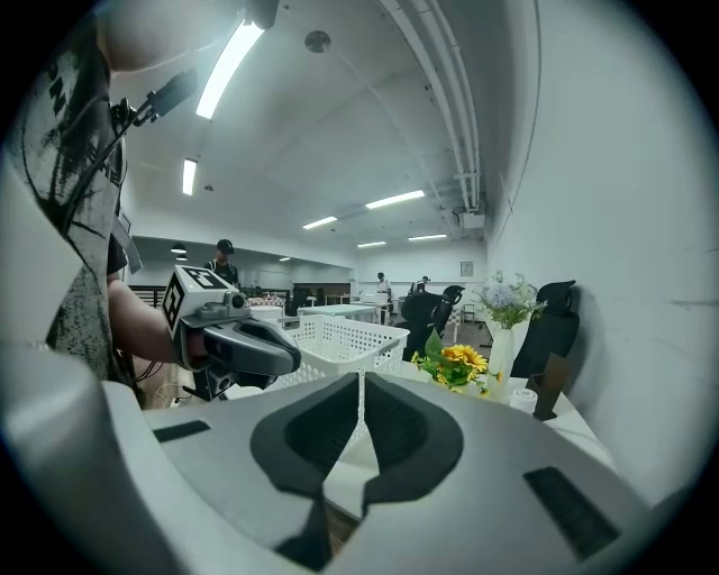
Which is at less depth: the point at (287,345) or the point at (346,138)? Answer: The closer one is the point at (287,345).
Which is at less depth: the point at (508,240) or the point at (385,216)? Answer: The closer one is the point at (508,240).
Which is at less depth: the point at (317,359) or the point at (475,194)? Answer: The closer one is the point at (317,359).
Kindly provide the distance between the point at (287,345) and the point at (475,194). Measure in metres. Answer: They're about 3.53 m apart.
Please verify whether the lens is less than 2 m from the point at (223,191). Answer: No
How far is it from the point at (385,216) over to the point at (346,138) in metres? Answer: 3.07 m
